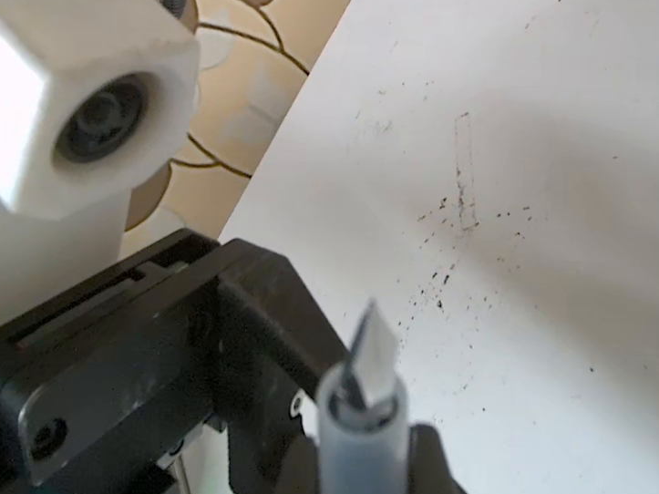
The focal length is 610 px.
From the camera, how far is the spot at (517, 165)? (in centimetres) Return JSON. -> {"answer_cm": 34.0}
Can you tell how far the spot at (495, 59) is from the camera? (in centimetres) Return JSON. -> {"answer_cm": 39.1}
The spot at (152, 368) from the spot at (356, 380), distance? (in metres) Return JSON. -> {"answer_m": 0.097}
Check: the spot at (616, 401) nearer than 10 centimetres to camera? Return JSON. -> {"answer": false}
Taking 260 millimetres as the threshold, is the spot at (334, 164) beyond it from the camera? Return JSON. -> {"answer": true}
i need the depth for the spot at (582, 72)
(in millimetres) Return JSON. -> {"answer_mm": 324}
